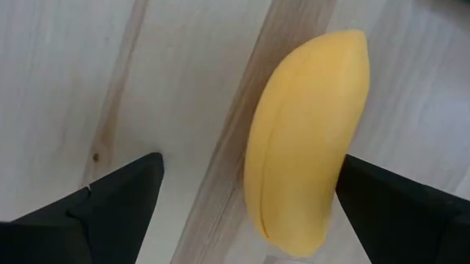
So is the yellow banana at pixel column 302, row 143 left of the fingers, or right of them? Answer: right
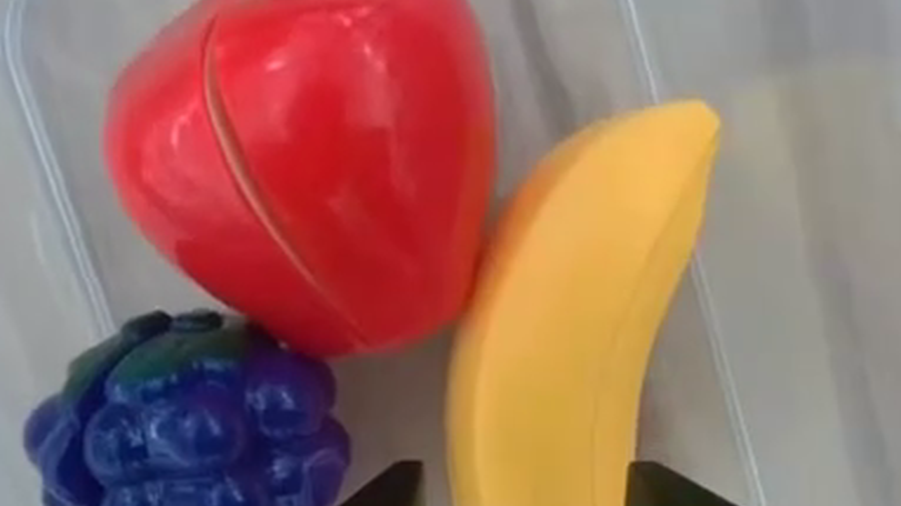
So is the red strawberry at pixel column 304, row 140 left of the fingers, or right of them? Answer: left
